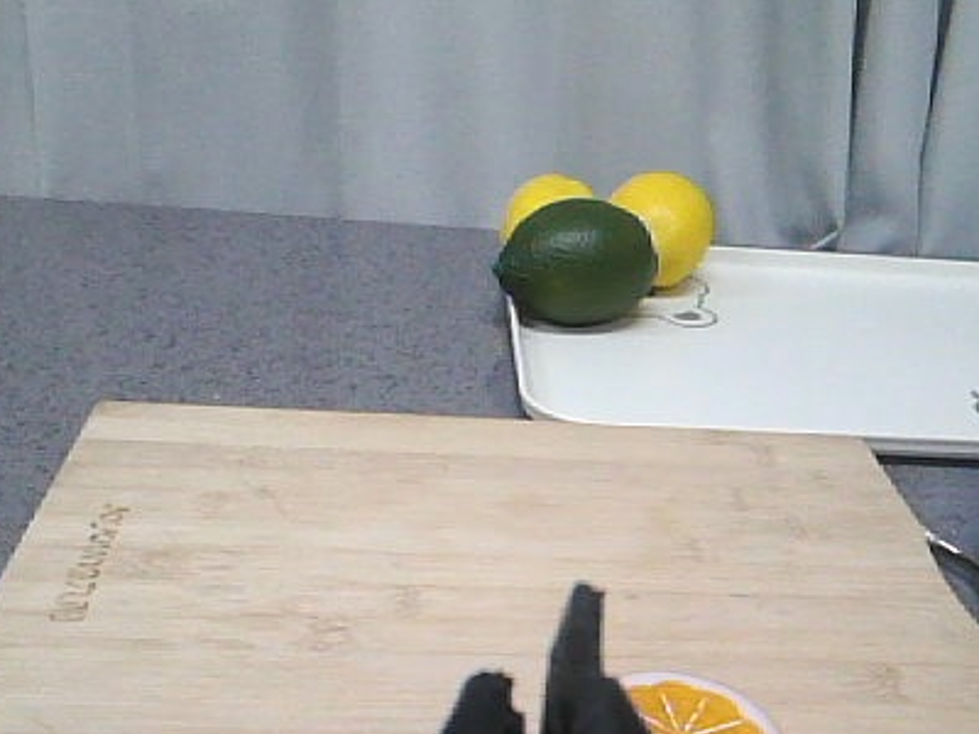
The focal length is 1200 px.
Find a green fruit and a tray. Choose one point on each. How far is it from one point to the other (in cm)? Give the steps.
Green fruit: pixel (578, 263), depth ~ 62.2 cm
Tray: pixel (904, 353), depth ~ 67.2 cm
Offset in the image plane ~ 18.7 cm
Depth offset = 67.2 - 62.2 = 5.0 cm
Straight-line distance = sqrt(offset in the image plane**2 + depth offset**2) = sqrt(18.7**2 + 5.0**2) = 19.4 cm
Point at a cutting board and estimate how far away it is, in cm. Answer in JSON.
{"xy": [245, 605], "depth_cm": 38.6}
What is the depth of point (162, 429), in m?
0.483
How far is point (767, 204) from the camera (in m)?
0.829
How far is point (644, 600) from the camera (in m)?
0.408
